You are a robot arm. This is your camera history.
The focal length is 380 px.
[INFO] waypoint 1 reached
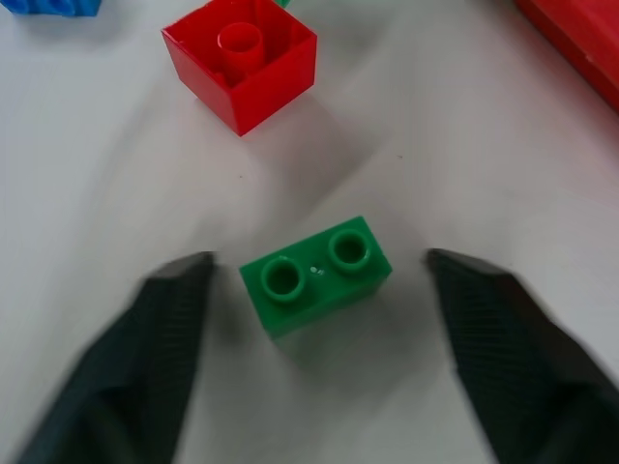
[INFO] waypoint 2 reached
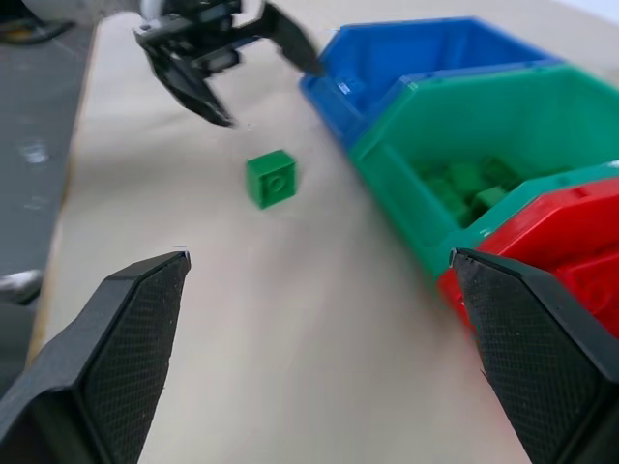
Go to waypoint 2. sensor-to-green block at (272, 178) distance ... 0.274 m
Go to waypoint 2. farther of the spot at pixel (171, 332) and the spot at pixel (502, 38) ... the spot at pixel (502, 38)
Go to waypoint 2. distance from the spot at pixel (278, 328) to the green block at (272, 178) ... 0.108 m
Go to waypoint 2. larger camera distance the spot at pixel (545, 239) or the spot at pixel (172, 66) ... the spot at pixel (172, 66)
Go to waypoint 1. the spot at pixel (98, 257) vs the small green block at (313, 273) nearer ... the small green block at (313, 273)
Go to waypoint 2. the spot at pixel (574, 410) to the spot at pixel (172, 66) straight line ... 0.272 m
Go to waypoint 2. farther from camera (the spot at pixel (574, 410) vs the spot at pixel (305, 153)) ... the spot at pixel (305, 153)
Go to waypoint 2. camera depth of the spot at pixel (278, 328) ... 0.221 m
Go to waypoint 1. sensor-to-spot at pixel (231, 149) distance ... 0.132 m
